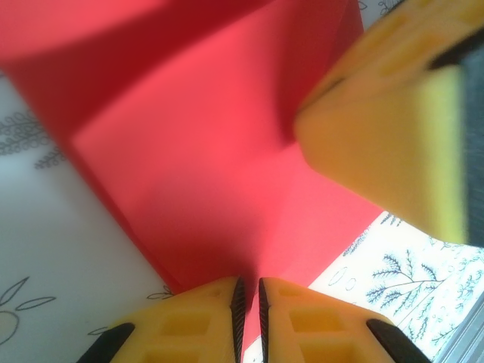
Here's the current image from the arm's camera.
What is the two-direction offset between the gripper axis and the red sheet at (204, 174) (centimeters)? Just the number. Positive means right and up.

-1.2, 4.0

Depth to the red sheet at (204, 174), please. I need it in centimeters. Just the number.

7.8

